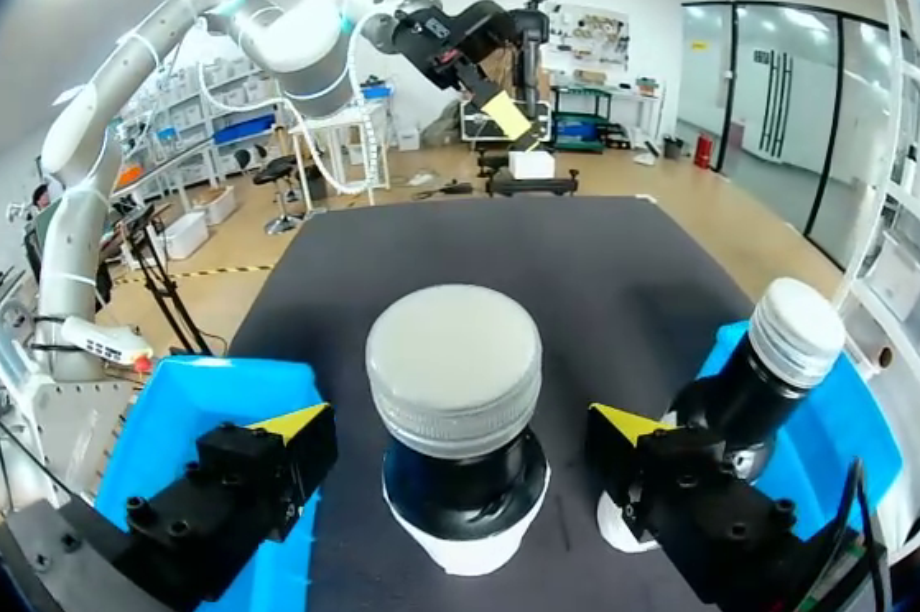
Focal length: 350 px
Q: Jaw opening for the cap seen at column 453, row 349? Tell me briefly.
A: About 1.4 in, judging by the image.
